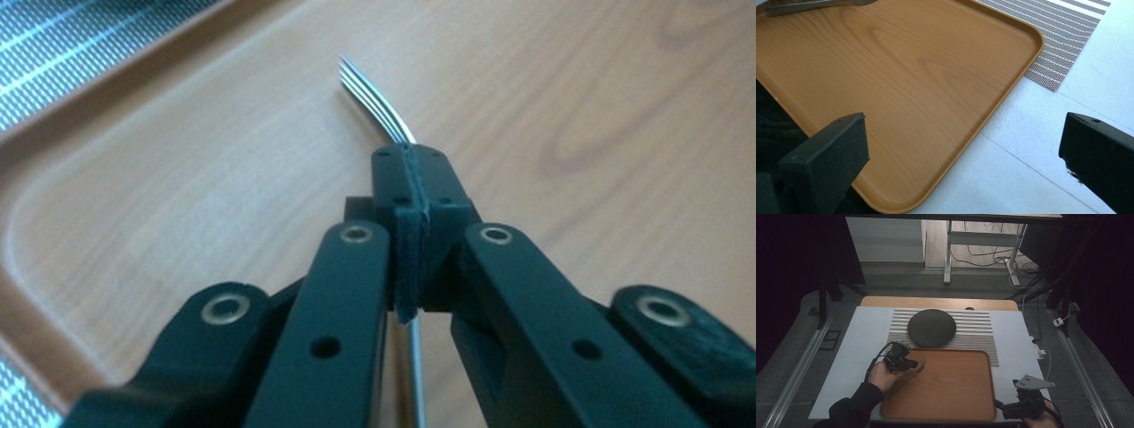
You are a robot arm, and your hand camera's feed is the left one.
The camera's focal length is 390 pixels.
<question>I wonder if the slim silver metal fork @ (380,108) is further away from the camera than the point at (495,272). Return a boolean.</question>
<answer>True</answer>
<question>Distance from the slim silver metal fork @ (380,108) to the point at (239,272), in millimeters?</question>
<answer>Around 76mm.</answer>
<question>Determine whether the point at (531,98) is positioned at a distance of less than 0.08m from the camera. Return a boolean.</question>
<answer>False</answer>
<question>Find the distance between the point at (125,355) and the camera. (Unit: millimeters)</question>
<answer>Around 112mm.</answer>
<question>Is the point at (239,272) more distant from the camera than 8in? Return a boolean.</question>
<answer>False</answer>
